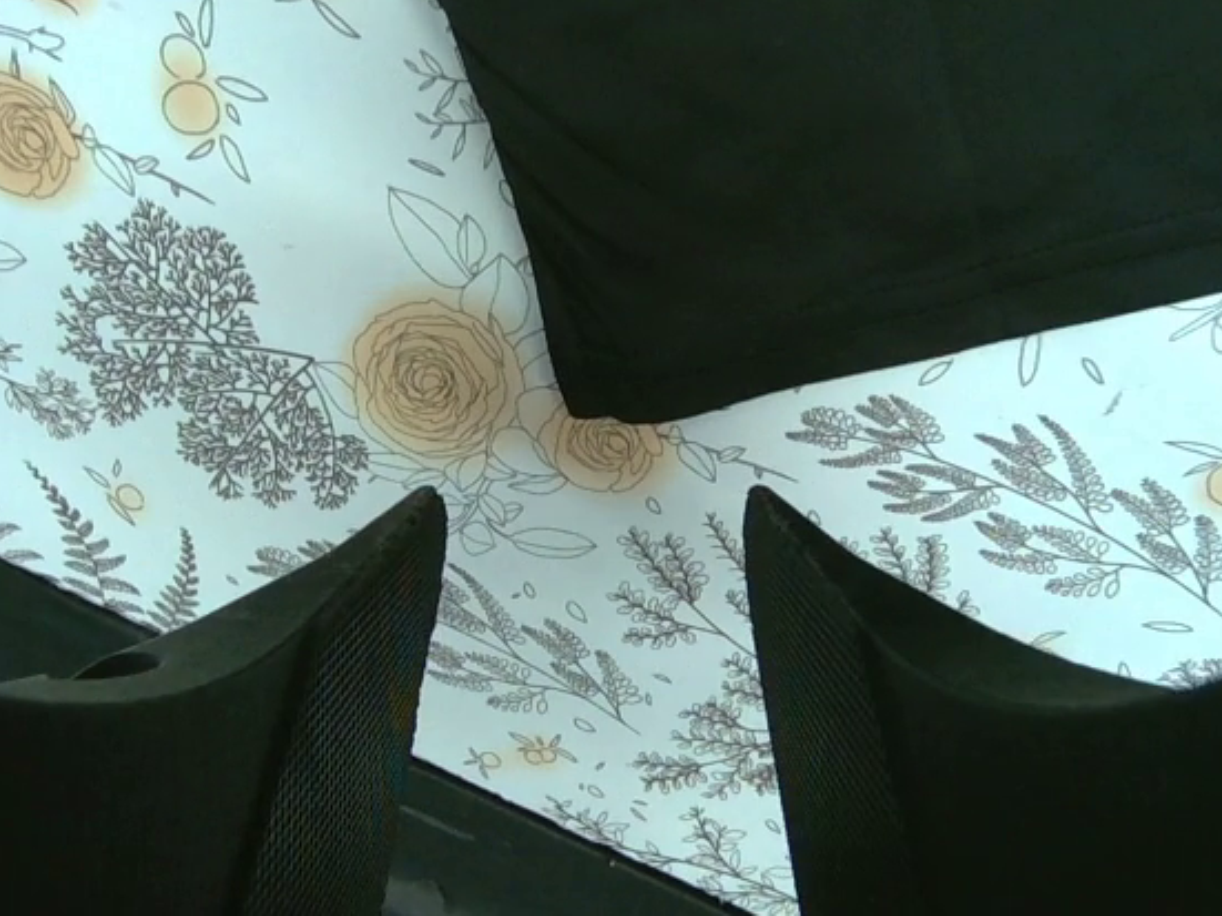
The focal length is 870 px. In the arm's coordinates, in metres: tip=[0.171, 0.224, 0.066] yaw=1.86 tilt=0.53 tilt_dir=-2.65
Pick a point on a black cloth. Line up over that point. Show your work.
Black cloth: at (837, 116)
Where the gripper would land: (622, 402)
Gap right in the image ≈ 0.042 m
Gap up in the image ≈ 0.061 m
Image right, in the arm's axes = (cos(yaw), sin(yaw)) = (cos(1.86), sin(1.86)) = (-0.285, 0.958)
Image up, in the arm's axes = (-sin(yaw), cos(yaw)) = (-0.958, -0.285)
Move = gap right × image right + gap up × image up = 0.042 × (-0.285, 0.958) + 0.061 × (-0.958, -0.285) = (-0.070, 0.023) m
New position = tip + move = (0.171, 0.224) + (-0.070, 0.023) = (0.101, 0.247) m
Length of the move = √((-0.070)² + 0.023²) = 0.074 m
Lined up before moving (within 0.02 m)? 0.074 ≥ 0.02, so no
